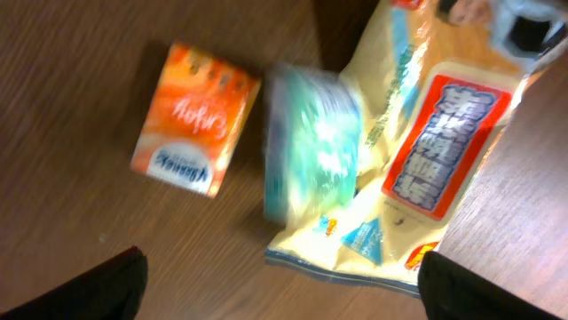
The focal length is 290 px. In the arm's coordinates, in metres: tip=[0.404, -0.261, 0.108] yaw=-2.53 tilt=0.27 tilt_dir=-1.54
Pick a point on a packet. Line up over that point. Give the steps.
Packet: pixel (206, 92)
Where the gripper would land: (258, 177)
Offset right in the picture ≈ -0.031 m
Offset up in the picture ≈ 0.057 m
Picture right, in the arm's axes = (cos(yaw), sin(yaw)) = (cos(-2.53), sin(-2.53)) = (-0.819, -0.574)
Picture up, in the arm's axes = (-sin(yaw), cos(yaw)) = (0.574, -0.819)
Move = offset right · picture right + offset up · picture up = -0.031 · (-0.819, -0.574) + 0.057 · (0.574, -0.819) = (0.058, -0.029) m
New position = tip + move = (0.404, -0.261) + (0.058, -0.029) = (0.462, -0.290) m
Distance to move = √(0.058² + (-0.029)²) = 0.065 m
Lined up before the move (within 0.02 m)? 0.065 ≥ 0.02, so no
